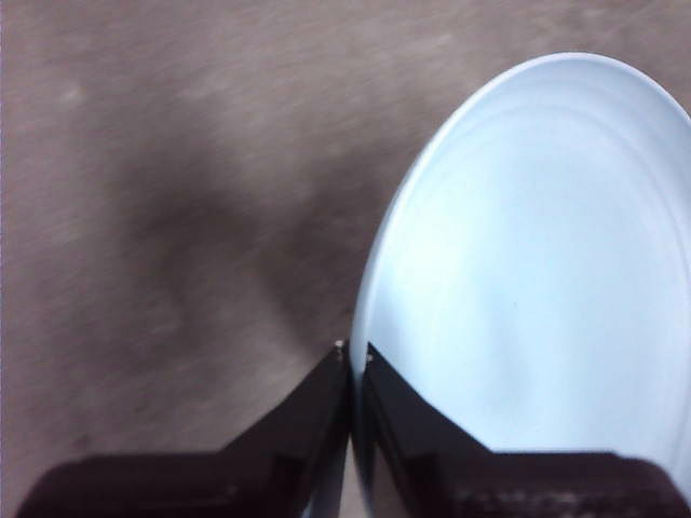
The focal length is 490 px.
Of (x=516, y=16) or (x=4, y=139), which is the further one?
(x=516, y=16)

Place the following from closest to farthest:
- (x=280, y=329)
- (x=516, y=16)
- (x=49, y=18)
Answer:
(x=280, y=329)
(x=49, y=18)
(x=516, y=16)

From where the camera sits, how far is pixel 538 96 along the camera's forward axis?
0.172 meters

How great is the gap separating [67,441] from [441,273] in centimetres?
20.9

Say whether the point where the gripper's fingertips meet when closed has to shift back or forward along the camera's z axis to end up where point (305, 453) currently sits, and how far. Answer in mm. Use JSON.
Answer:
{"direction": "back", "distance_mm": 55}

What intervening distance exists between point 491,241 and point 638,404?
0.106 meters

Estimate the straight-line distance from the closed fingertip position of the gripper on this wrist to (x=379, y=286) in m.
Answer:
0.025

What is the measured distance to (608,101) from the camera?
18.3 centimetres

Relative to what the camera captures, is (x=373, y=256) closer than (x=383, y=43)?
Yes

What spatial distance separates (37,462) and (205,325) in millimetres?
102

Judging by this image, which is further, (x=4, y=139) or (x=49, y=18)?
(x=49, y=18)

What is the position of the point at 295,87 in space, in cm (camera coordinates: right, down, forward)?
(-4.0, -11.8, 33.6)

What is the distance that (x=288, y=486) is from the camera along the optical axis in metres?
0.065

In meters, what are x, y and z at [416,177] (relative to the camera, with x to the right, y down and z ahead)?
(0.017, -0.023, 0.136)

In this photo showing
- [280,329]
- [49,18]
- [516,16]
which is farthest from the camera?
[516,16]

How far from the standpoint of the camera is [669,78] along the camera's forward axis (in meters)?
0.407

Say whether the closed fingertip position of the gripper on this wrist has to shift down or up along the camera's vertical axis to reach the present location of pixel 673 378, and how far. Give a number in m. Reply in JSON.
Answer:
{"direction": "down", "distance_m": 0.026}

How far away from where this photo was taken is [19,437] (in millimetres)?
242

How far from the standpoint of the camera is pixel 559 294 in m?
0.193

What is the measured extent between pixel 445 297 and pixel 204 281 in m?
0.165

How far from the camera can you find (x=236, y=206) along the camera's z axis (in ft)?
0.985

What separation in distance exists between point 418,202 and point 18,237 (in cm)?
23.6

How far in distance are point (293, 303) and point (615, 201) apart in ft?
0.568

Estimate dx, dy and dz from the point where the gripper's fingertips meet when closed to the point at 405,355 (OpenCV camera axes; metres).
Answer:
(0.016, 0.003, 0.021)

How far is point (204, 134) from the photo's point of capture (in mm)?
312

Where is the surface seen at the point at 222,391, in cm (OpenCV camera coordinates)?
(-7.1, 7.1, 26.5)

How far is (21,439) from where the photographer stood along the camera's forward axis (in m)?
0.242
